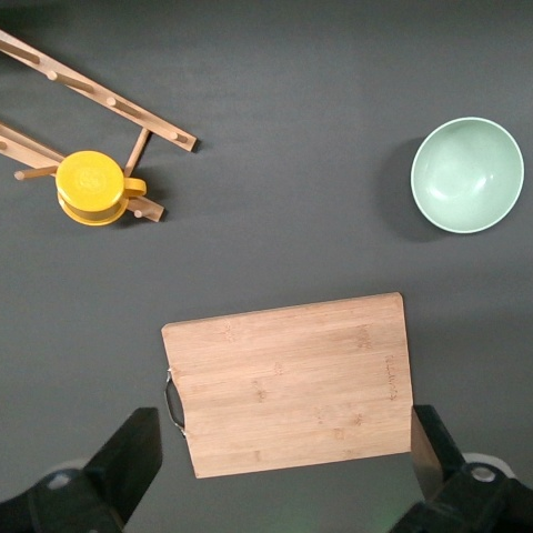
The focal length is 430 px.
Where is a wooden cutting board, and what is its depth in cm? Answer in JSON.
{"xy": [300, 385], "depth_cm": 60.8}
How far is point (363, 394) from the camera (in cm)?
61.1
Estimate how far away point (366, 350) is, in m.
0.598
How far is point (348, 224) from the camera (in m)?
0.577
